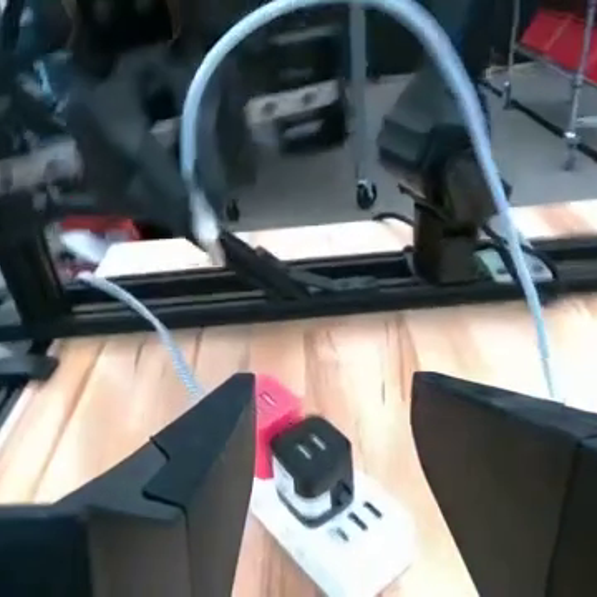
Q1. How far forward along the approach axis does the strip near [372, 551] sit relative to the gripper's fingertips? No need to be exact. Tell me briefly.
A1. Close to 10 centimeters.

Q2. What is the depth gap between the gripper fingertips and the black plug near [309, 451], along the approach direction only? No need to be exact. Tell me briefly.
A2. The black plug near [309, 451] is 11 centimeters ahead.

Q3. To get the tool pointing straight at the strip near [372, 551], which way do I go and by how much? No need to be exact. Tell me briefly.
A3. The offset is 3 centimeters right and 14 centimeters down.

